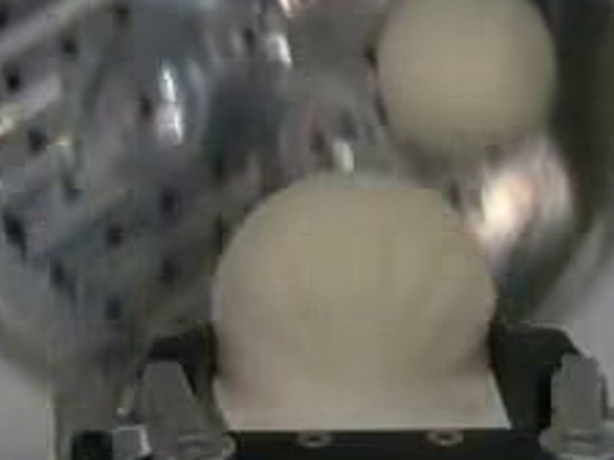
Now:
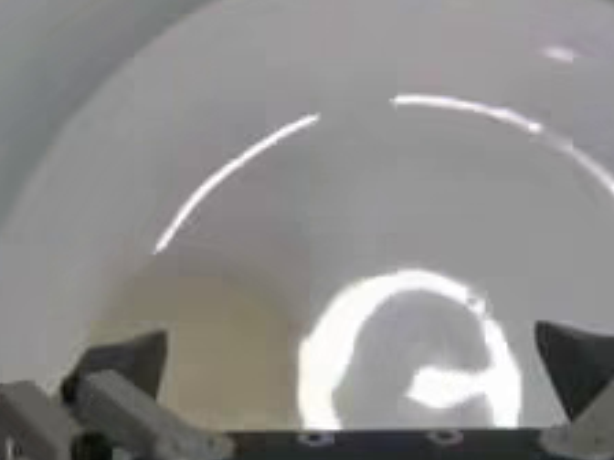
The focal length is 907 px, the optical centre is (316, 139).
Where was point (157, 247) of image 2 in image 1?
out of view
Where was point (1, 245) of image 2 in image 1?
out of view
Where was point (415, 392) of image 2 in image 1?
out of view
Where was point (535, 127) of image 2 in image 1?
out of view
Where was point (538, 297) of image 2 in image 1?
out of view
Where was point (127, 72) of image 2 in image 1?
out of view
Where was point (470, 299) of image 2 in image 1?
out of view
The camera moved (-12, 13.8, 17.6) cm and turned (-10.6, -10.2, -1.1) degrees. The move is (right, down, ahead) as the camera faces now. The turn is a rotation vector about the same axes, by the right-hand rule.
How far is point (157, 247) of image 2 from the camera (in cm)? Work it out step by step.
In image 1: out of view, so can't triangulate
Depth ≈ 32.3 cm
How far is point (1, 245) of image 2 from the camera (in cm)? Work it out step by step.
In image 1: out of view, so can't triangulate
Depth ≈ 30.3 cm
